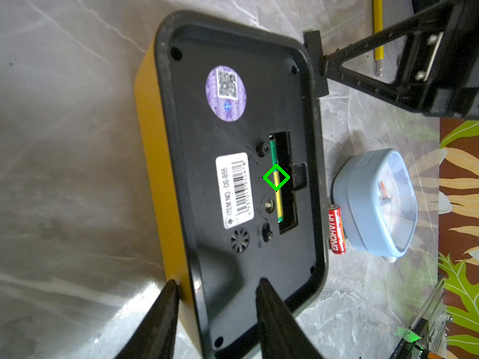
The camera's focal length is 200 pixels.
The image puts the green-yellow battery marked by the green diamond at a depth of 11.5 cm.
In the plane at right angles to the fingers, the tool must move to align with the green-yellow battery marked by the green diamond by 3.3 cm to the right and 3.6 cm up.
